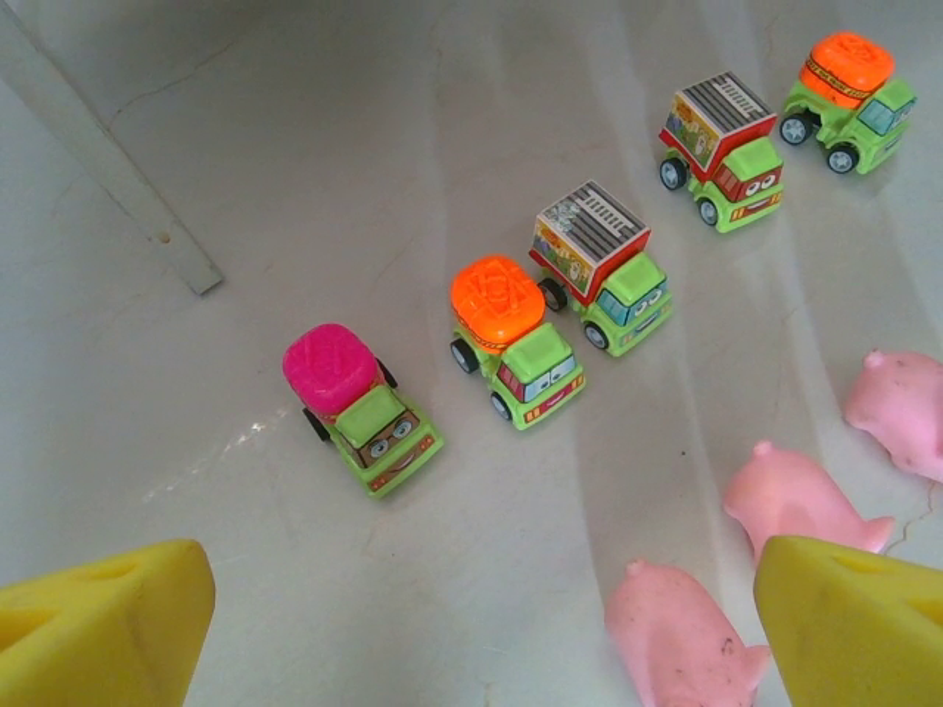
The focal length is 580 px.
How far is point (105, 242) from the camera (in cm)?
24.2
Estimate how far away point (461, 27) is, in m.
0.295
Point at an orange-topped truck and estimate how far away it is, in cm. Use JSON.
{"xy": [846, 102], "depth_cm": 22.7}
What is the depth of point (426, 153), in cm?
25.6
